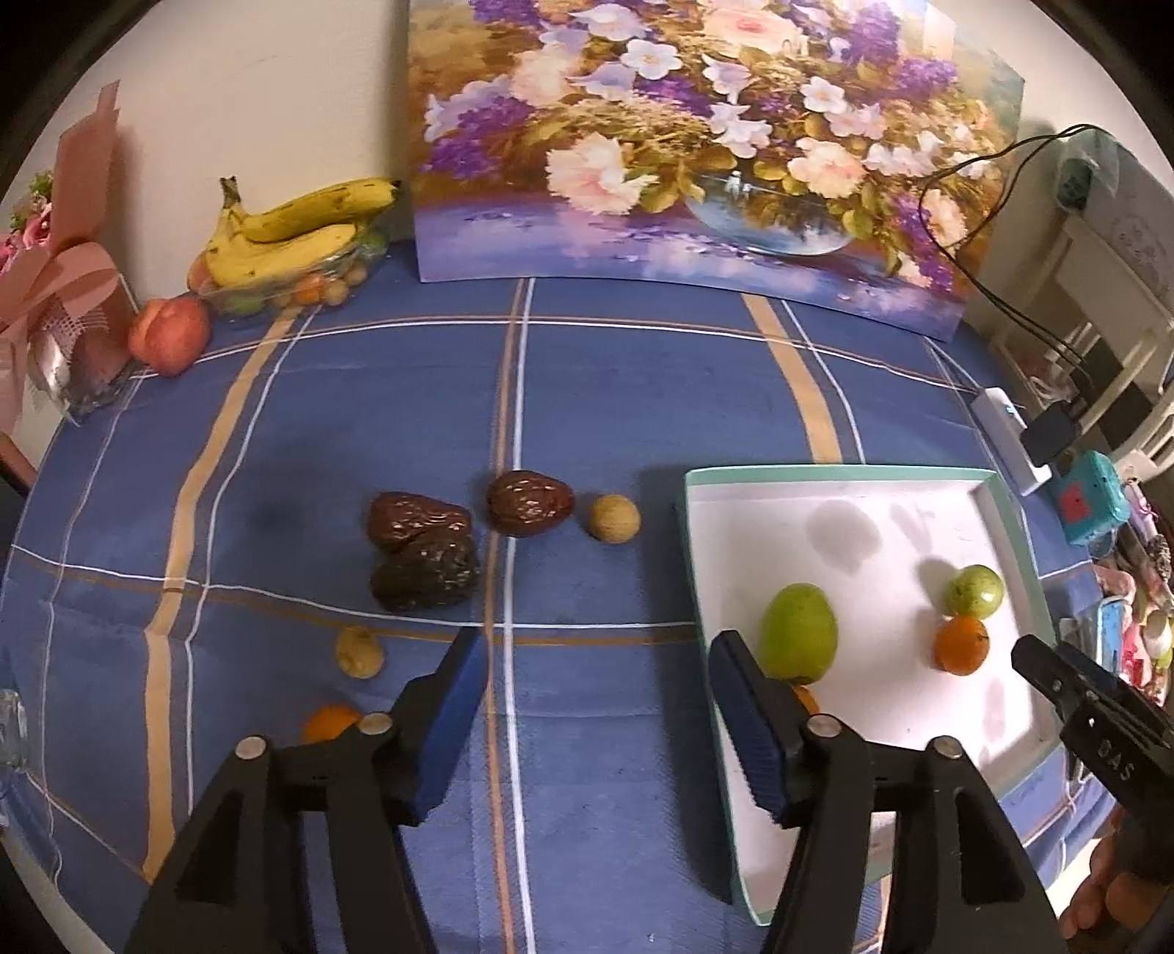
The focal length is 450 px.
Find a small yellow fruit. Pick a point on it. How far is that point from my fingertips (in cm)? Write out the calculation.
Where the fingertips would meet: at (592, 633), depth ~ 13.1 cm
Small yellow fruit: at (613, 521), depth ~ 22.3 cm
Forward = object depth - fingertip depth = 22.3 - 13.1 = 9.2 cm
Right of the fingertips ~ 1.0 cm
Down from the fingertips ~ -3.2 cm
Distance = sqrt(forward**2 + right**2 + down**2) = sqrt(9.2**2 + 1.0**2 + (-3.2)**2) = 9.8 cm
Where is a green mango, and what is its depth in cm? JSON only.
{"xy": [800, 634], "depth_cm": 18.4}
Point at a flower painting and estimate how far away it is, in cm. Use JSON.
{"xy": [764, 147], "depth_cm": 25.6}
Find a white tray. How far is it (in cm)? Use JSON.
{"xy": [882, 538], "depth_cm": 25.1}
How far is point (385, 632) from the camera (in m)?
0.20
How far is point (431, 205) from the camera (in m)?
0.29
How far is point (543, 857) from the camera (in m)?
0.16
